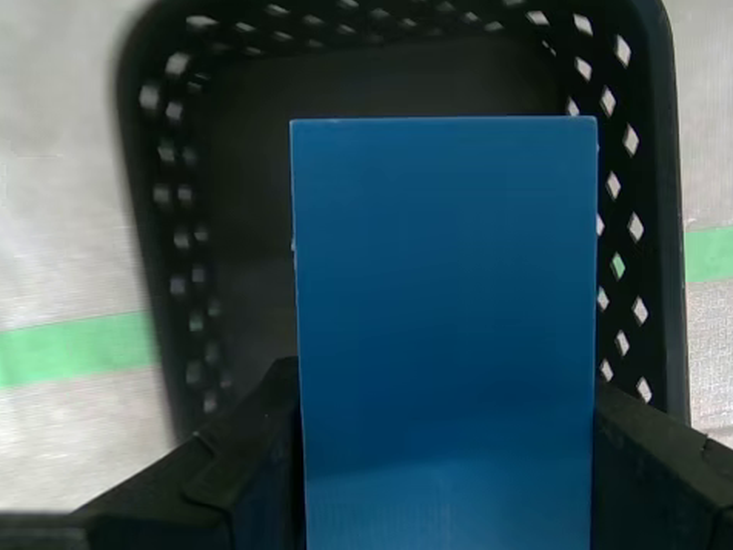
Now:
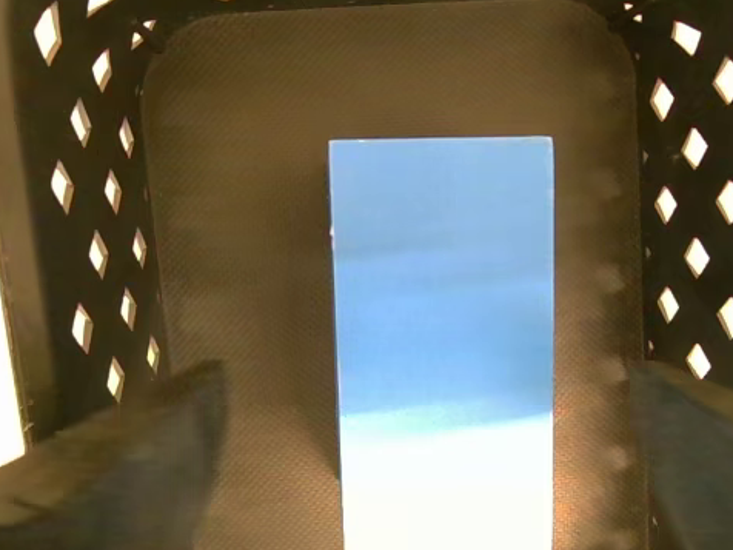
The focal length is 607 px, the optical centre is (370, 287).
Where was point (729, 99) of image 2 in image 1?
[609, 114]
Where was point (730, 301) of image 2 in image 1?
[616, 254]
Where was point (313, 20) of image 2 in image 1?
[317, 63]
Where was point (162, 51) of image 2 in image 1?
[210, 92]
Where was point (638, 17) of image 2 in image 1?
[553, 52]
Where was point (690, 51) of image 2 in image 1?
[587, 78]
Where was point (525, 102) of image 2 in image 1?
[475, 115]
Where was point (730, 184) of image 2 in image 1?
[612, 173]
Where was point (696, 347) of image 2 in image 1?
[600, 289]
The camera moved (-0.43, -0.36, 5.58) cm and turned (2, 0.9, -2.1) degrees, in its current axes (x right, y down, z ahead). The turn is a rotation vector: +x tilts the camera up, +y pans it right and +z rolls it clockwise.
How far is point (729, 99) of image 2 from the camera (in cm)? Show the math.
In image 1: (609, 114)
Lens distortion: small
With the camera's turn undone = (609, 114) rotated by (-2, -0.9, 2.1) degrees = (602, 146)
Parallax in x = 602 - 729 = -127 px
Pixels from centre = 602 - 370 = 232 px
Depth = (focal length * move right - pixels from centre * move ahead) / parallax = (607 * (-0.43) - 232 * 5.58) / (-127) = (-261.01 - 1294.56) / (-127) = -1555.57 / (-127) = 12.2 cm
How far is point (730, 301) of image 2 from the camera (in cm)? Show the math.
In image 1: (616, 254)
Lens distortion: small
With the camera's turn undone = (616, 254) rotated by (-2, -0.9, 2.1) degrees = (605, 284)
Parallax in x = 605 - 730 = -125 px
Pixels from centre = 605 - 370 = 235 px
Depth = (focal length * move right - pixels from centre * move ahead) / parallax = (607 * (-0.43) - 235 * 5.58) / (-125) = (-261.01 - 1311.3) / (-125) = -1572.31 / (-125) = 12.6 cm
